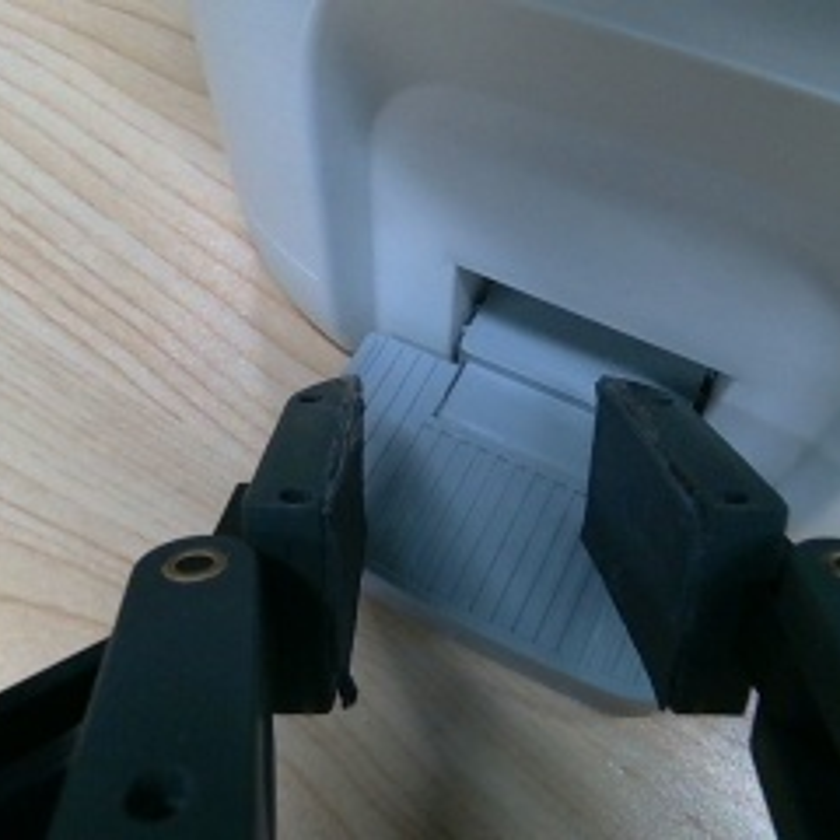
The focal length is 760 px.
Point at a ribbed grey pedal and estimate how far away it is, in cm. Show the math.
Location: (474, 509)
Edge pixels: (429, 615), (554, 469)
Size in pixels = √((554 − 429)² + (615 − 469)²) = 192 px
Physical size ≈ 2.5 cm
Depth = focal length × physical size / size in pixels = 760 × 2.5 / 192 = 9.9 cm
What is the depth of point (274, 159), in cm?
10.6
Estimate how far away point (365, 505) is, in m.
0.098
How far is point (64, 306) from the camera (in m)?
0.145
